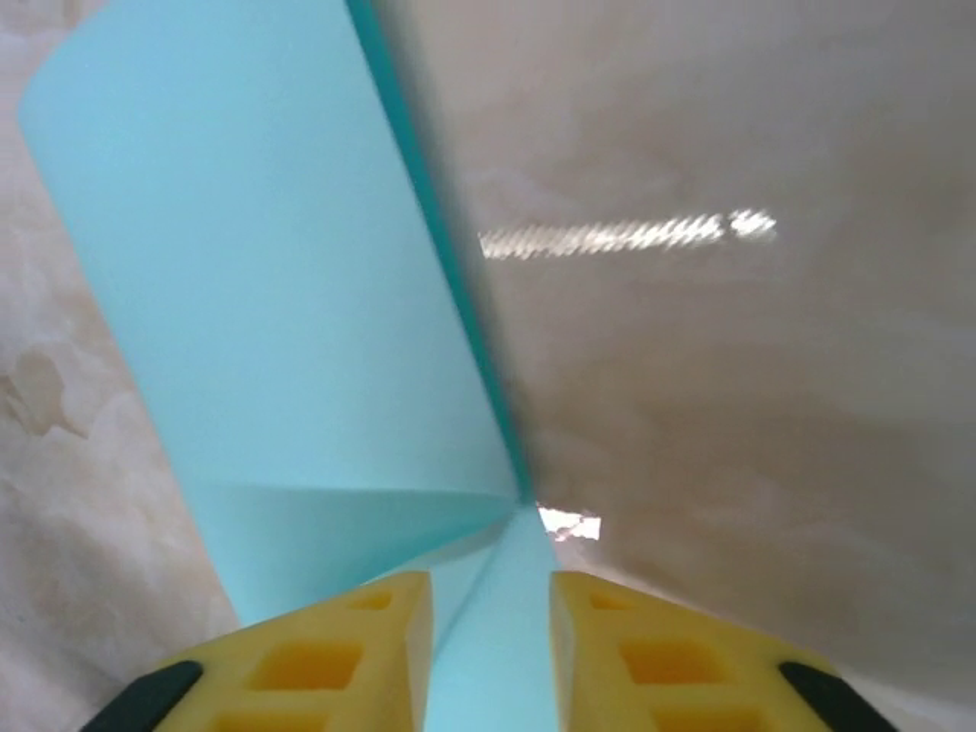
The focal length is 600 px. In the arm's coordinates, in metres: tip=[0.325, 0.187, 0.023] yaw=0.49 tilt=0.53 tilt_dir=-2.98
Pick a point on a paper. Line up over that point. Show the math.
Paper: pixel (275, 305)
Where the gripper would land: (531, 553)
Error right in the picture: about -0.054 m
Error up in the picture: about 0.040 m
Picture right, in the arm's axes = (cos(yaw), sin(yaw)) = (cos(0.49), sin(0.49)) = (0.882, 0.471)
Picture up, in the arm's axes = (-sin(yaw), cos(yaw)) = (-0.471, 0.882)
Move = error right * picture right + error up * picture up = -0.054 * (0.882, 0.471) + 0.040 * (-0.471, 0.882) = (-0.066, 0.010) m
Target = tip + move = (0.325, 0.187) + (-0.066, 0.010) = (0.259, 0.197) m
Length of the move = sqrt((-0.066)^2 + 0.010^2) = 0.067 m
Lined up already (within 0.02 m)? 0.067 >= 0.02, so no
